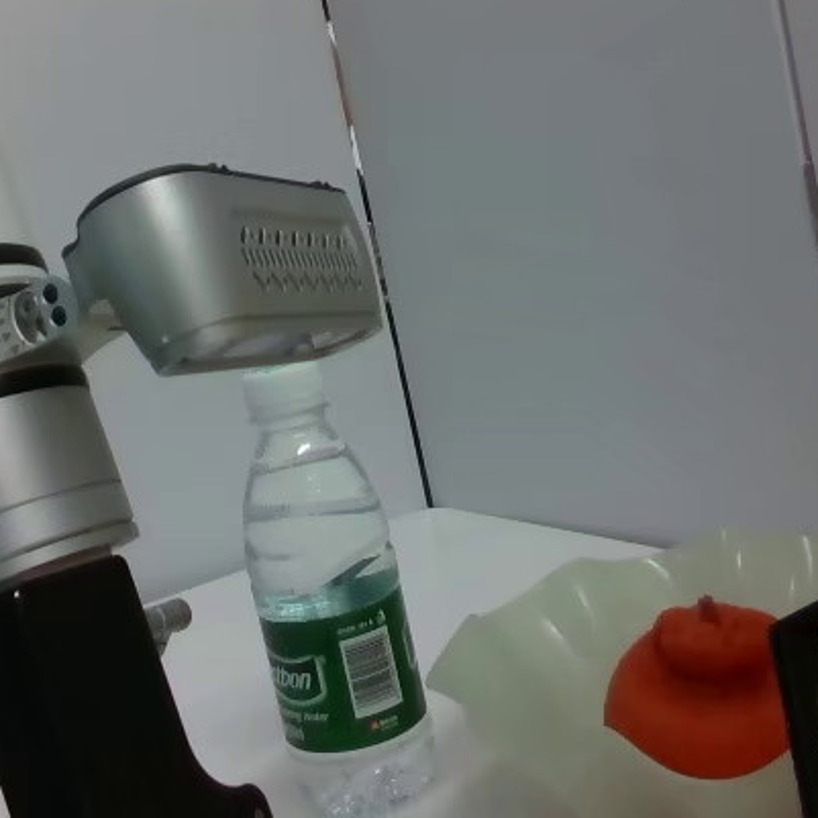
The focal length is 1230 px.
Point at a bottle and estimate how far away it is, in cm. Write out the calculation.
Position in the image: (319, 553)
Endpoints: (258, 606), (399, 575)
Span in pixels = √((399 − 258)² + (606 − 575)²) = 144 px
Real span ≈ 5.8 cm
Distance = focal length × real span / span in pixels = 1230 × 5.8 / 144 = 49.5 cm
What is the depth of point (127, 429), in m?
0.884
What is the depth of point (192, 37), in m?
0.902
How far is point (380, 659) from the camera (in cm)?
48.8
